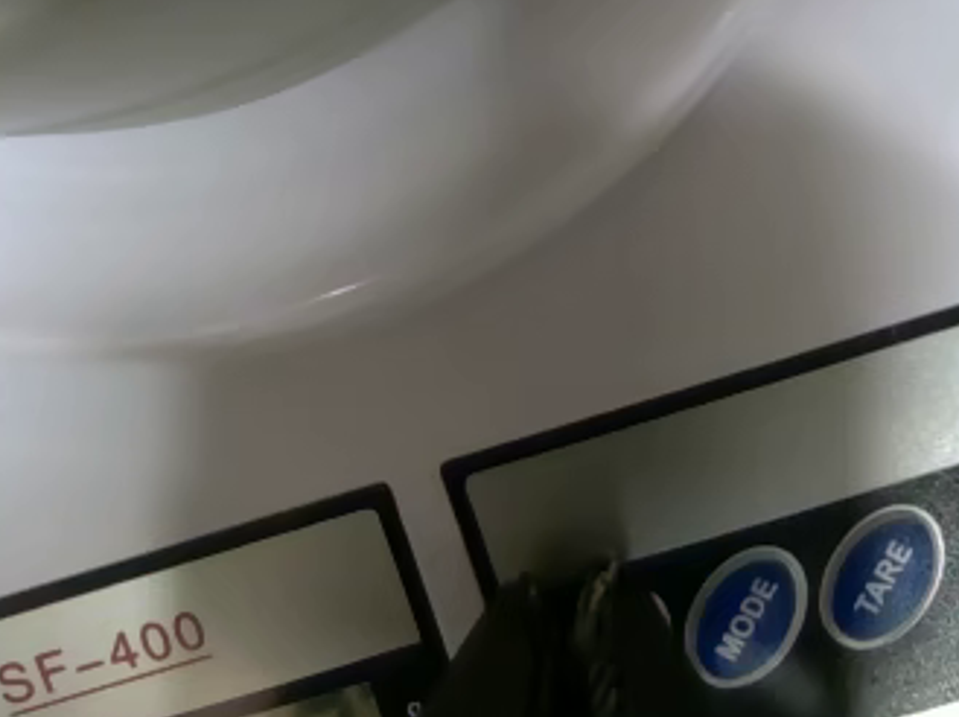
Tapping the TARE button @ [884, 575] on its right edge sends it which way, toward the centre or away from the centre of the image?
Toward the centre
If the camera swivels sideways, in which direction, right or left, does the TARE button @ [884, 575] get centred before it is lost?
Right
